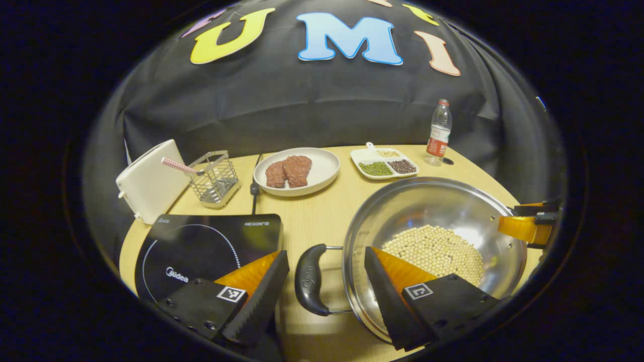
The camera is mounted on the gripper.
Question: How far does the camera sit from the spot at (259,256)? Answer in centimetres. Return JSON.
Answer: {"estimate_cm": 16.1}

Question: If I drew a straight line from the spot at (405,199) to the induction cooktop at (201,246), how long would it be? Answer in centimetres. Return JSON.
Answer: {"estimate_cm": 30.8}

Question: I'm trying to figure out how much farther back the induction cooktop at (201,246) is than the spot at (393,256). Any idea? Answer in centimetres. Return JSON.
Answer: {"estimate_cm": 4.1}

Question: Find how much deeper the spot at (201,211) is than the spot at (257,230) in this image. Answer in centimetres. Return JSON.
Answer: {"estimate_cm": 11.2}

